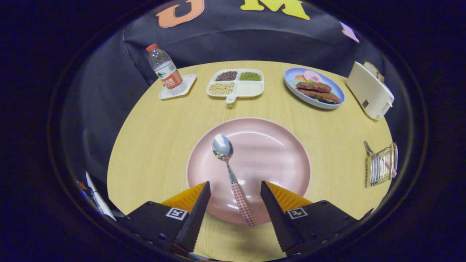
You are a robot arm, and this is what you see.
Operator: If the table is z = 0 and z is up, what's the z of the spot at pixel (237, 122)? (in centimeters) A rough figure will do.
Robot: 2 centimeters
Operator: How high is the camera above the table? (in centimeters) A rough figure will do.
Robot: 21 centimeters
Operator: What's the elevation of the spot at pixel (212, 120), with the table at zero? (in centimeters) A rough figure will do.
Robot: 0 centimeters
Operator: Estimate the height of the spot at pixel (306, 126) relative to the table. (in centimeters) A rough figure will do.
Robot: 0 centimeters
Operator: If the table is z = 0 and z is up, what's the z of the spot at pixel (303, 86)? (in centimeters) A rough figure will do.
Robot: 4 centimeters
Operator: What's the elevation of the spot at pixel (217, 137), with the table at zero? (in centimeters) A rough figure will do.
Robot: 2 centimeters
